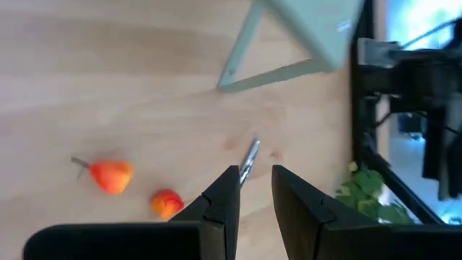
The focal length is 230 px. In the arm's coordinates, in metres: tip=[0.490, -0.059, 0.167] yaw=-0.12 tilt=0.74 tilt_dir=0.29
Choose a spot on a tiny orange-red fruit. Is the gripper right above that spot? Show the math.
Tiny orange-red fruit: pixel (111, 172)
Where the gripper would land: (140, 142)
Offset right in the picture ≈ -0.032 m
Offset up in the picture ≈ -0.021 m
Picture right, in the arm's axes = (cos(yaw), sin(yaw)) = (cos(-0.12), sin(-0.12)) = (0.993, -0.120)
Picture up, in the arm's axes = (-sin(yaw), cos(yaw)) = (0.120, 0.993)
Move = offset right · picture right + offset up · picture up = -0.032 · (0.993, -0.120) + (-0.021) · (0.120, 0.993) = (-0.034, -0.017) m
Target = tip + move = (0.490, -0.059) + (-0.034, -0.017) = (0.456, -0.076) m
Distance to move = √((-0.034)² + (-0.017)²) = 0.038 m
Lined up (within 0.02 m)? 0.038 ≥ 0.02, so no
